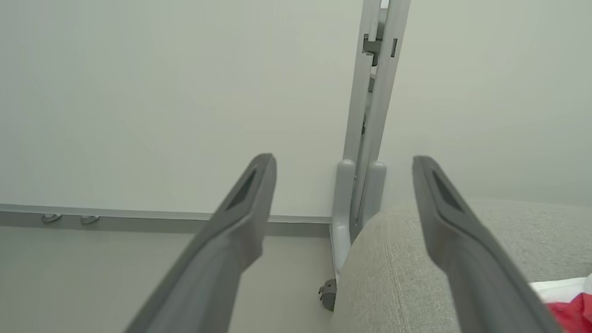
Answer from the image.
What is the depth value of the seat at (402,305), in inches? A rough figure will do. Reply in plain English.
The camera sees the seat at (402,305) at a depth of 12in.

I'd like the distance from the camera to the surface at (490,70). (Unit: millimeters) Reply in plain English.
From where the picture was taken, the surface at (490,70) is about 582mm away.

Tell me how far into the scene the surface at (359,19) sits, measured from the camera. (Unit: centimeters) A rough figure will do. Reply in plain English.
The surface at (359,19) appears at a camera distance of 55cm.

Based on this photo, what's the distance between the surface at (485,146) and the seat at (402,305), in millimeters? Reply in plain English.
The real-world distance between the surface at (485,146) and the seat at (402,305) is approximately 490mm.

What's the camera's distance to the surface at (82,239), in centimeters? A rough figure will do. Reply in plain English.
The camera is separated from the surface at (82,239) by 79cm.

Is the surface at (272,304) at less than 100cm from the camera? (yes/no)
yes

